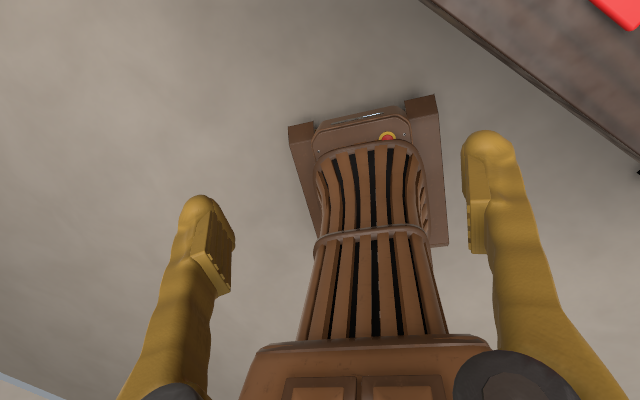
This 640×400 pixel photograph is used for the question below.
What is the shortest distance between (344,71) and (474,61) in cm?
38.9

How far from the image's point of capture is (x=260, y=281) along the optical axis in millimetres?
1513

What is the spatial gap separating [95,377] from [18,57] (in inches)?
82.93

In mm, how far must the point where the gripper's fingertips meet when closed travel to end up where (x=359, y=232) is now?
558

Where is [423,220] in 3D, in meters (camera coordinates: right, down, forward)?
(0.301, 0.060, 0.913)

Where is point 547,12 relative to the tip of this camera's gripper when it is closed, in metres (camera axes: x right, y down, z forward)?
(0.164, -0.138, 0.100)

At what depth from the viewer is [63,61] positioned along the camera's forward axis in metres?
1.111

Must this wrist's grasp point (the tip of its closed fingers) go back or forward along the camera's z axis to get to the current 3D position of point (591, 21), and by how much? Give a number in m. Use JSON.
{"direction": "forward", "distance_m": 0.099}

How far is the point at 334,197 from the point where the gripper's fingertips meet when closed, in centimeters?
70.8

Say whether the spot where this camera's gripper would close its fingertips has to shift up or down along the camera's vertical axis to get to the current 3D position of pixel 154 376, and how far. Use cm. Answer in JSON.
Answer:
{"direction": "down", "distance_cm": 4.4}

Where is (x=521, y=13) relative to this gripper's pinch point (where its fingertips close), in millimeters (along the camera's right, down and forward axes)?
(146, -138, 102)

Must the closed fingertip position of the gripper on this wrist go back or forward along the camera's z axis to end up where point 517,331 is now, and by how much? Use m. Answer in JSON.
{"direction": "back", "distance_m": 0.077}

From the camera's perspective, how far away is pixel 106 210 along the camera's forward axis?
4.673ft

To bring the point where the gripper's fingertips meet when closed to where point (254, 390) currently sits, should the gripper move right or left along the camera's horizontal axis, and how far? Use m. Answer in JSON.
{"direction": "left", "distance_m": 0.092}

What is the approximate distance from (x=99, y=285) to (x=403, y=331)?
181.2cm

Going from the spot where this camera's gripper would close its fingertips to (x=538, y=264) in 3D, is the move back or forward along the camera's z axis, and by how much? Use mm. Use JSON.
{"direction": "back", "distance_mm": 67}

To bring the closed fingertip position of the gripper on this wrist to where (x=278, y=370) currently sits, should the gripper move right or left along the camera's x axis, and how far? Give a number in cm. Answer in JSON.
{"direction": "left", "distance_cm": 6.3}

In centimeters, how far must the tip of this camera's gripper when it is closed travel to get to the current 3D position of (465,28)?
21.3

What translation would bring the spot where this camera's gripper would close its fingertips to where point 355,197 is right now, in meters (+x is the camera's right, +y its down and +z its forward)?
(0.087, -0.003, 0.691)

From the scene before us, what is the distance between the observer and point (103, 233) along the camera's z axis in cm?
149.8
